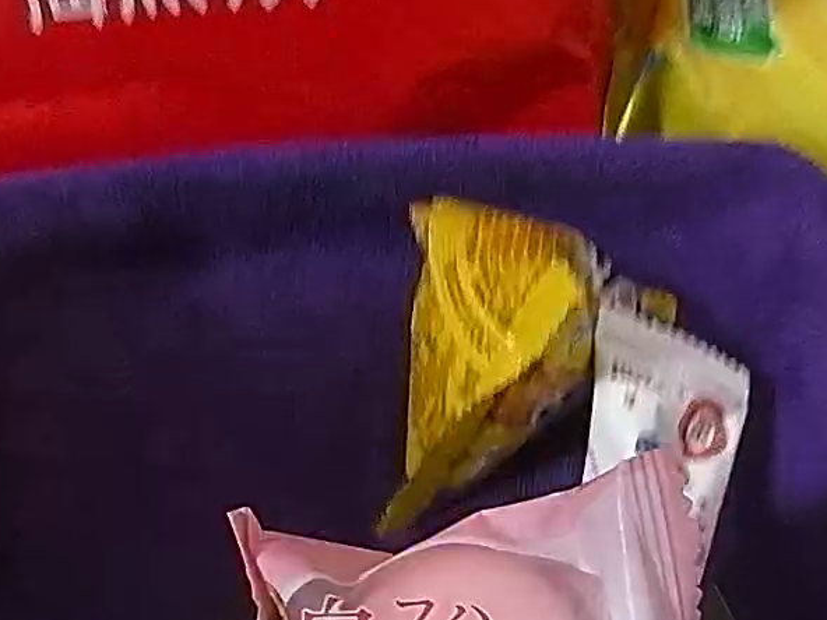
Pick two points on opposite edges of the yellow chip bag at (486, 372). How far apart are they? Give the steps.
Real size ~ 3.5 cm
Edge pixels: (410, 365), (584, 383)
Size in the image = sqrt((584 - 410)**2 + (383 - 365)**2) = 175 px
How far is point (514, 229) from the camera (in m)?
0.168
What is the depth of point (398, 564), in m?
0.108
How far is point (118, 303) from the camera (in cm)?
23.2
